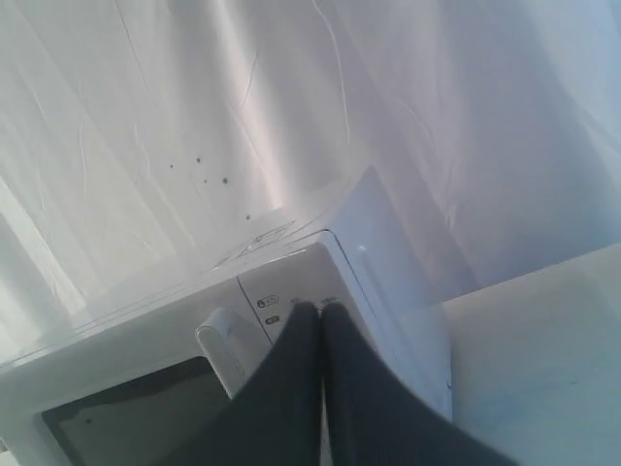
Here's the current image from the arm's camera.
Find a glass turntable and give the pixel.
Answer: no glass turntable in this image
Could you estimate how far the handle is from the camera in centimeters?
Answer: 38.1
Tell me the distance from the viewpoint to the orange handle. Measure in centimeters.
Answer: orange handle not found
